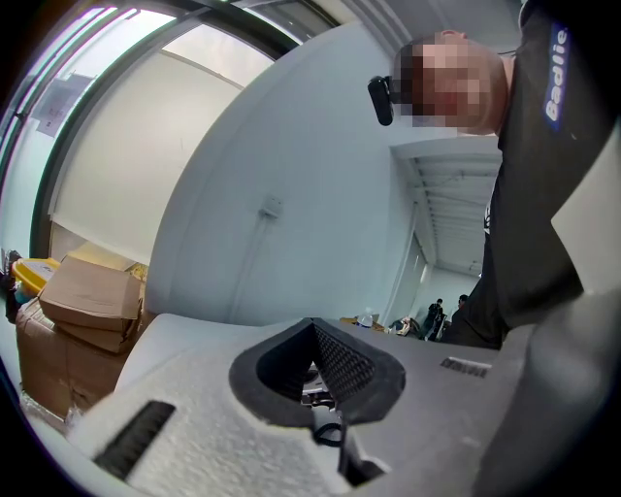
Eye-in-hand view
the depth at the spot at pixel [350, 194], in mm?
Roughly 880mm.
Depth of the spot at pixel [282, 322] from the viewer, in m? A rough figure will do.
0.74m or so.
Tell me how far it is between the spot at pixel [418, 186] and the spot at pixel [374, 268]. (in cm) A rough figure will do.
Estimated: 118cm.
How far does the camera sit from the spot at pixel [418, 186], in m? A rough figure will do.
Roughly 1.44m.
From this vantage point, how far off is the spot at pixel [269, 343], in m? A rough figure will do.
It's about 0.07m away.
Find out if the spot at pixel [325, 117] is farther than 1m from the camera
No
